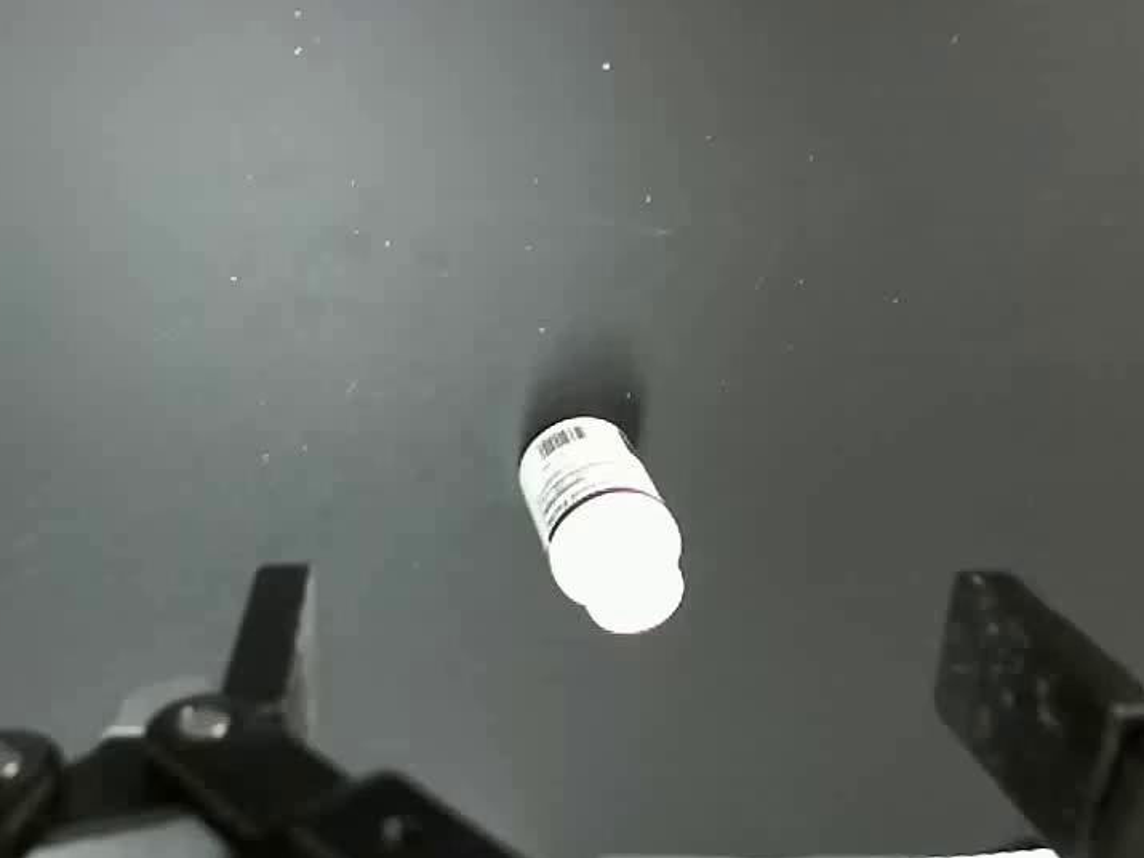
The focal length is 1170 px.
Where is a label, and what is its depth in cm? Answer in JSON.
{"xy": [576, 466], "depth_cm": 51.8}
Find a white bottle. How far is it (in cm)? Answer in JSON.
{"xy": [605, 522], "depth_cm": 49.0}
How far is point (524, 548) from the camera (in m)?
0.591
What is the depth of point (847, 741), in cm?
70.9
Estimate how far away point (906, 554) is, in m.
0.631
